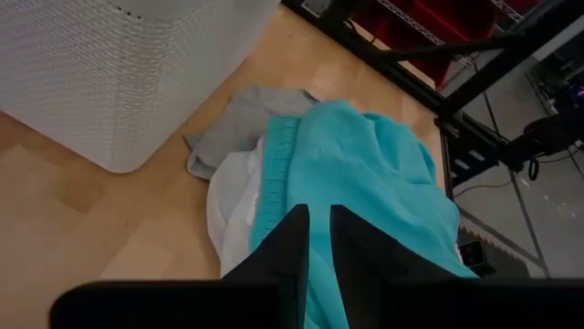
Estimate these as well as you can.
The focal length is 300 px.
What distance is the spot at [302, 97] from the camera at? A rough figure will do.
~20 in
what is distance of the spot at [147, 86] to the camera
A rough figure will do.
~8 in
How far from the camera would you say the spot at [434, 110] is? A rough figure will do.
~30 in
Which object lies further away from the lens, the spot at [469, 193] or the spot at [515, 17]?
The spot at [469, 193]
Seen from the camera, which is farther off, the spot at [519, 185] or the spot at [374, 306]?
The spot at [519, 185]
